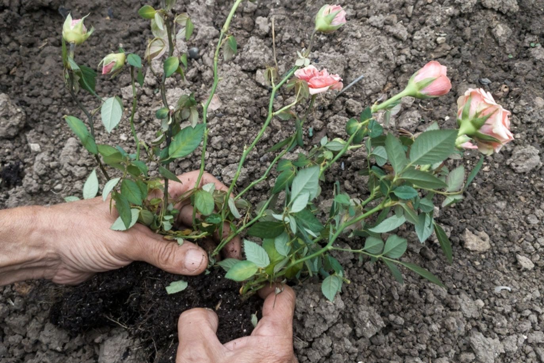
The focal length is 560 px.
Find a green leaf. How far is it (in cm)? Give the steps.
Location: (433, 146)
Endpoints: (410, 159), (458, 133)
Size in the image = sqrt((458 - 410)^2 + (159 - 133)^2) = 55 px
Real size: about 4.0 cm
Distance from the camera = focal length * real size / size in the image = 560 * 4.0 / 55 = 40.7 cm
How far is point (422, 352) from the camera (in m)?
0.618
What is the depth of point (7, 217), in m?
0.600
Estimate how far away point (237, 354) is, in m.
0.545
